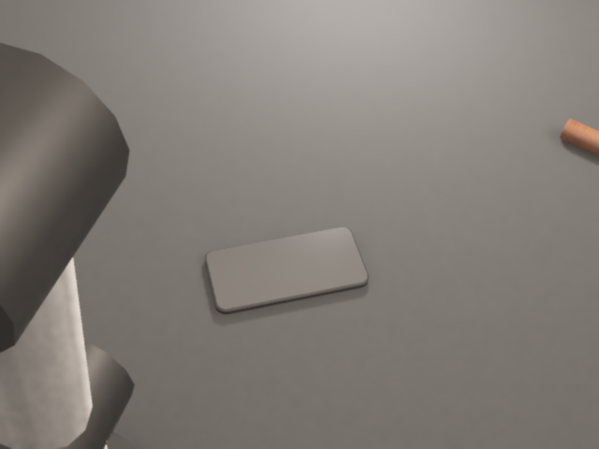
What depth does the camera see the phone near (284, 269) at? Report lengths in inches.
30.8
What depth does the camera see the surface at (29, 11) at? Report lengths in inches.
40.6
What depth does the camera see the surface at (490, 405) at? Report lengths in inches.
27.9
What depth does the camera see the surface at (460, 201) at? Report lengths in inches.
33.8
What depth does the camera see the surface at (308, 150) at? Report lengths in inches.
35.3
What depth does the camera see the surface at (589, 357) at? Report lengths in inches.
29.3
